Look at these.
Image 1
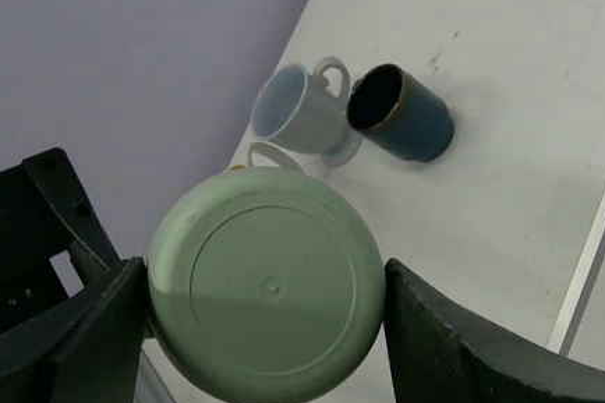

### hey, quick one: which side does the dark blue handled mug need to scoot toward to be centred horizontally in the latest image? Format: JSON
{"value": "left"}

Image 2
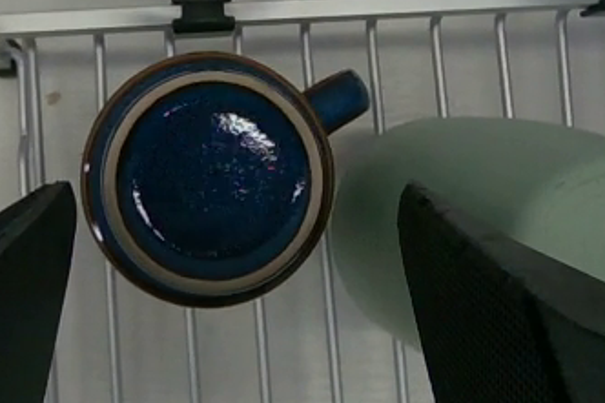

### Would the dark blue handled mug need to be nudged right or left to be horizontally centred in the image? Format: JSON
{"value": "right"}

